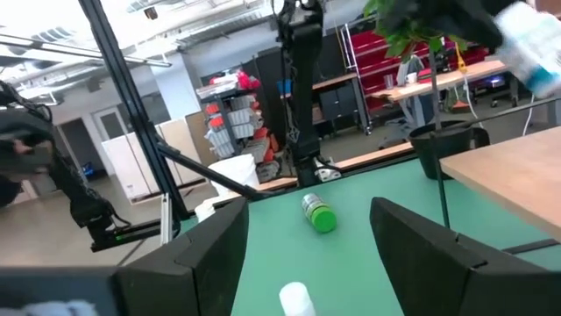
1. Before approaching the green cap, how far must I move horizontally and vertically to be lined up?
(a) left: 0.067 meters and down: 0.227 meters (b) left: 0.067 meters and up: 0.227 meters (c) right: 0.067 meters and up: 0.227 meters (d) right: 0.067 meters and down: 0.227 meters
d
2. How far is the labelled white bottle located at (296, 303) in front of your fingers, counting only the gripper's forward direction?
(a) 0.134 meters (b) 0.040 meters (c) 0.073 meters (d) 0.022 meters
a
3. In this wrist-cam shot, should you move up or down to point straight at the labelled white bottle located at (296, 303)?
(a) up (b) down
b
4. How far in the gripper's pointing direction does the green cap lie beyond the fingertips?
(a) 1.600 meters (b) 0.349 meters (c) 0.747 meters (d) 3.427 meters
b
